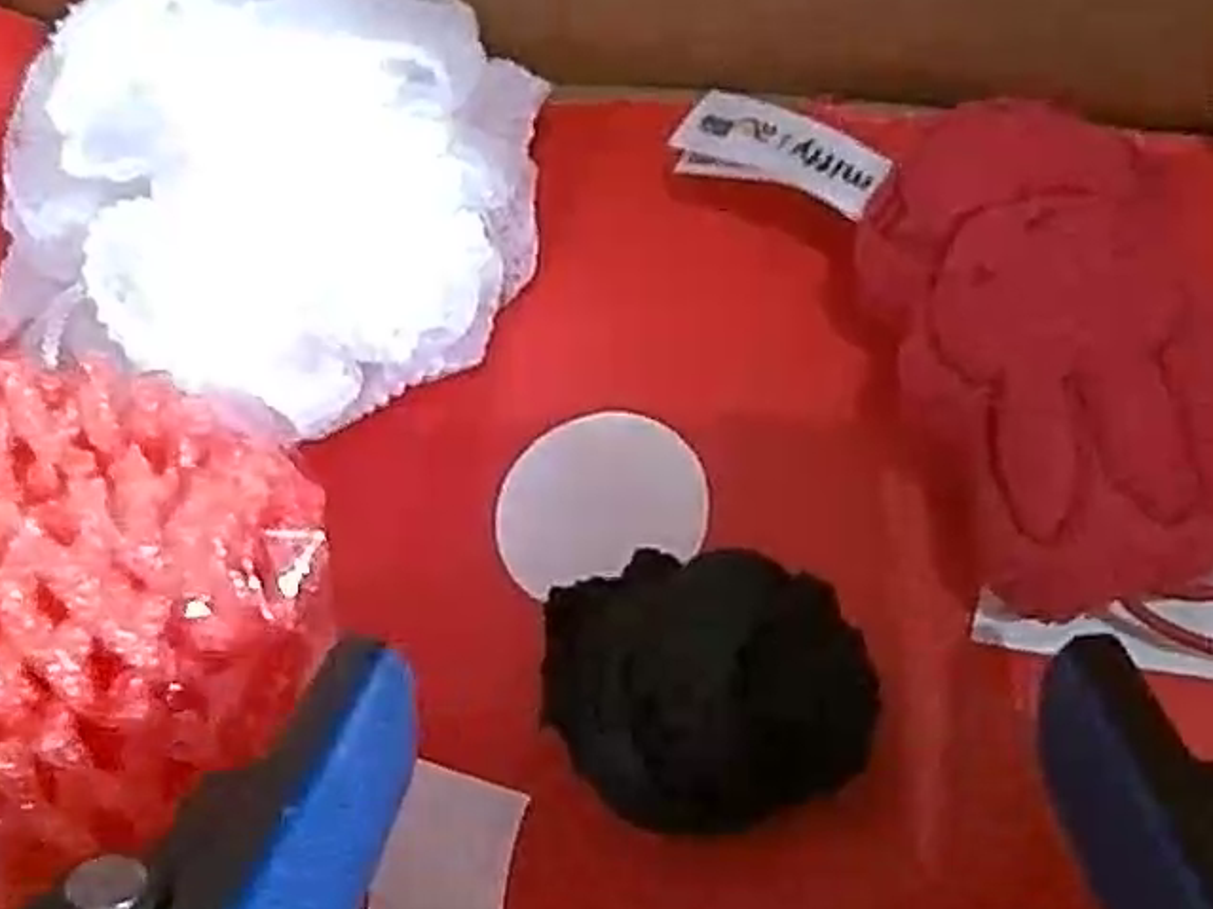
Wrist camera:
Could a parallel gripper set to 0.75 inches close around the black pom? Nope
Distance of the white label at (724, 141) from the lens? Use a full sentence. Seen from the camera, the white label at (724, 141) lies at a depth of 6.8 inches.
